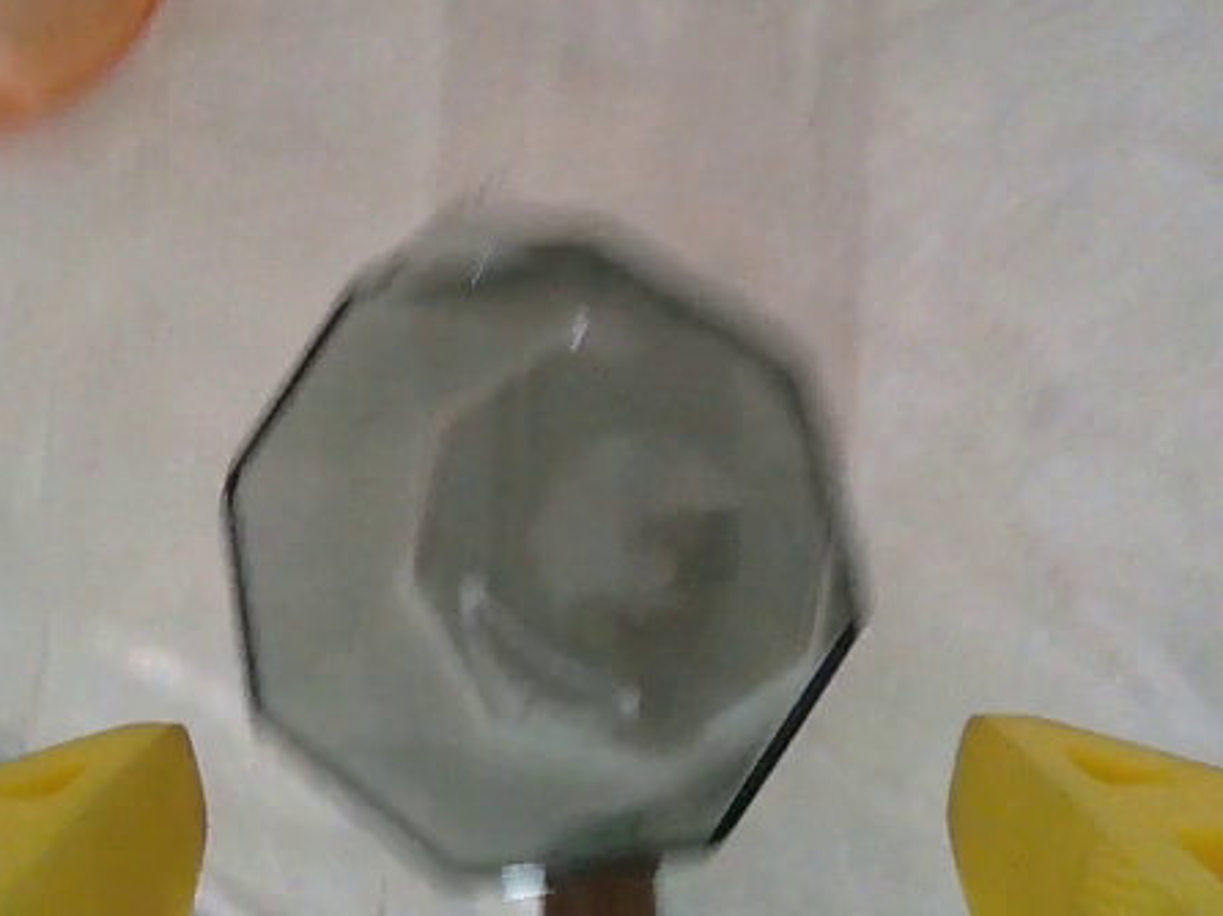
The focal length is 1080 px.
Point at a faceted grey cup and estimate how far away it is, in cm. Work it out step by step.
Position in the image: (547, 547)
Opposite edges: (284, 393), (796, 728)
Apparent size = sqrt((796 - 284)^2 + (728 - 393)^2) = 612 px
Real size: about 7.7 cm
Depth = focal length * real size / apparent size = 1080 * 7.7 / 612 = 13.6 cm
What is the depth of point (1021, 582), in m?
0.21
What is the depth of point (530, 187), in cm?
24.4
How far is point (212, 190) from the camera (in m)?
0.26
